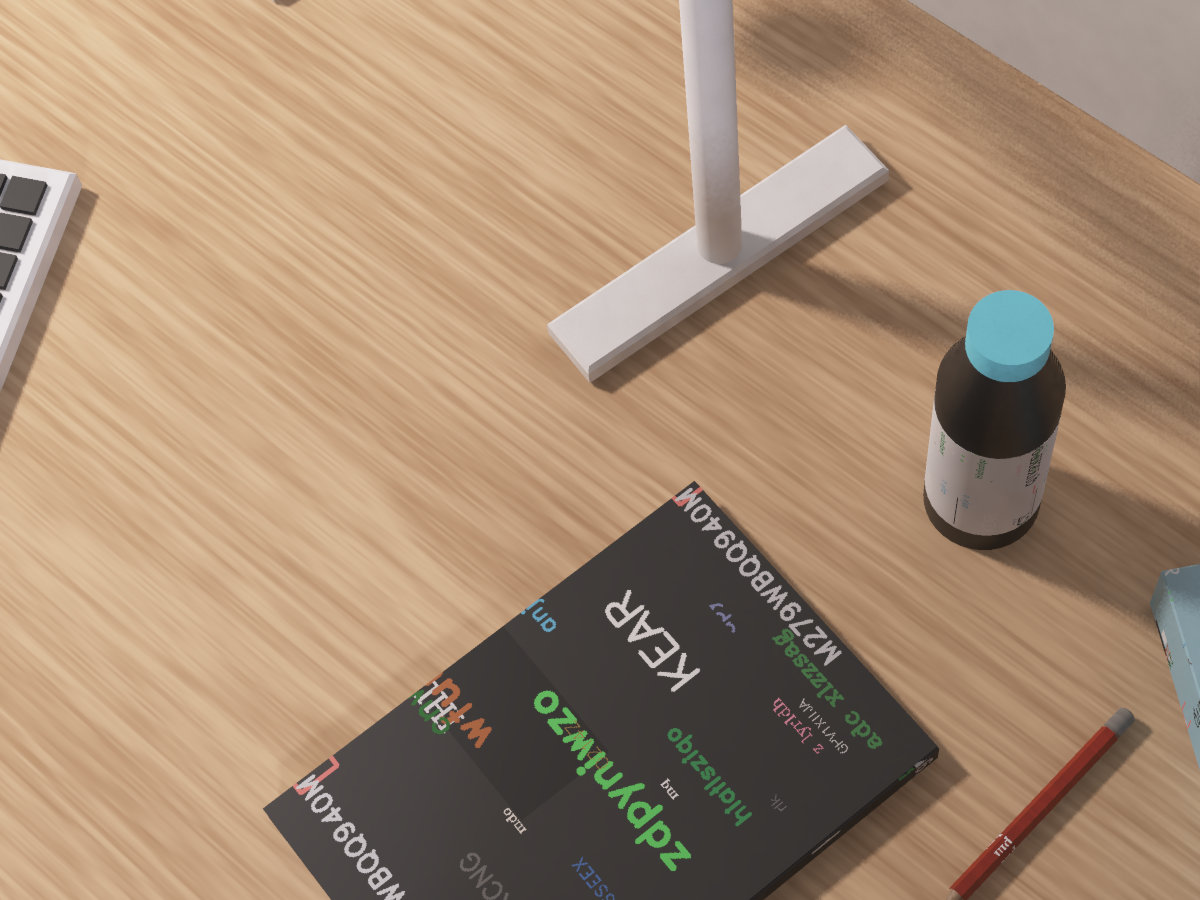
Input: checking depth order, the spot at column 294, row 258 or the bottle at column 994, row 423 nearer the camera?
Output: bottle at column 994, row 423
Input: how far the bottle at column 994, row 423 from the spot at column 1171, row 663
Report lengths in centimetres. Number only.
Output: 13.6
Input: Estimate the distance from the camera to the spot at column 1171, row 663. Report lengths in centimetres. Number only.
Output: 91.8
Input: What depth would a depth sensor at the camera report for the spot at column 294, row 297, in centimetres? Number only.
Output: 102.5
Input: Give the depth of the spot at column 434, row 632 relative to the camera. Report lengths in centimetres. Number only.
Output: 95.3
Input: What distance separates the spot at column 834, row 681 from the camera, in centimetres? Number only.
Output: 91.9
